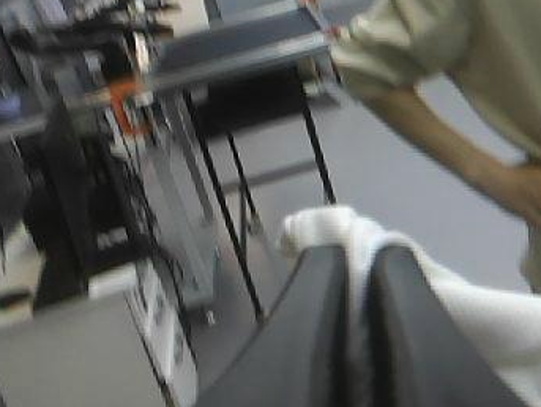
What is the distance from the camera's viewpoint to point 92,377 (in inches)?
93.15

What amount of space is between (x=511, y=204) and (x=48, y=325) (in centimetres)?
167.9

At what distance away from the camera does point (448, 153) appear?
3.078 feet

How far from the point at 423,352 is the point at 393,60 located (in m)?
0.851

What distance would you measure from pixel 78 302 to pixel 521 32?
5.675 feet

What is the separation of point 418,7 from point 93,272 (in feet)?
5.626

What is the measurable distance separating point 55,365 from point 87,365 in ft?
0.280

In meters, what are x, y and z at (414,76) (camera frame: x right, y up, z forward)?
(0.173, 0.152, 0.922)

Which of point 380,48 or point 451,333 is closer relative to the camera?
point 451,333

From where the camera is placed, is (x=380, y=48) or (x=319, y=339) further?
(x=380, y=48)

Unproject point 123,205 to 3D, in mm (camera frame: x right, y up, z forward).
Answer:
(-459, -2, 2563)

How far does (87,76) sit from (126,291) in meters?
1.049

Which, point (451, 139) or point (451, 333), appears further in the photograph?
point (451, 139)

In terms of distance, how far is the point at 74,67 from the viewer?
2.999m

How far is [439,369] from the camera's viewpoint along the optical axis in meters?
0.083

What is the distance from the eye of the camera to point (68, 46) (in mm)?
2863

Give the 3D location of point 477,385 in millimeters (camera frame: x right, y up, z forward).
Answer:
(21, -18, 80)

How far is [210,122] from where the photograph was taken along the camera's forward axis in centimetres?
283.5

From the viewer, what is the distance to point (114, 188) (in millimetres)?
2557

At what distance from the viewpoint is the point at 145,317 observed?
2.329m

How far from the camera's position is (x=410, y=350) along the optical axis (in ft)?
0.286
